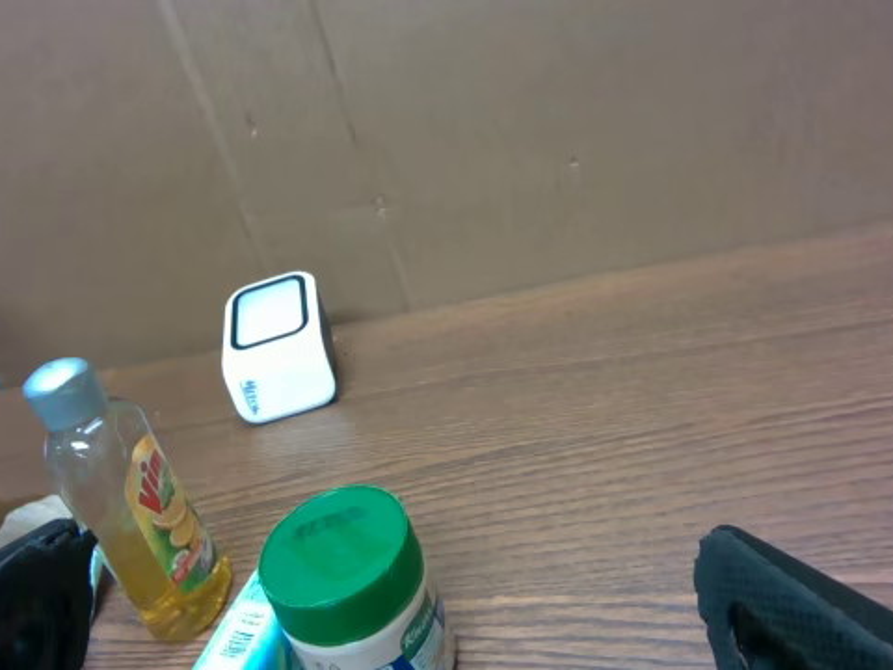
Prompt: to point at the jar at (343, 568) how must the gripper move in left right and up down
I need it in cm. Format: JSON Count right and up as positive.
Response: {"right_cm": -2.7, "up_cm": -11.2}

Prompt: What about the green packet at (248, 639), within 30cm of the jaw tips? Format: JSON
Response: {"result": true}

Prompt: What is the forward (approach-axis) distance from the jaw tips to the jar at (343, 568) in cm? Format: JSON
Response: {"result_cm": 10.5}

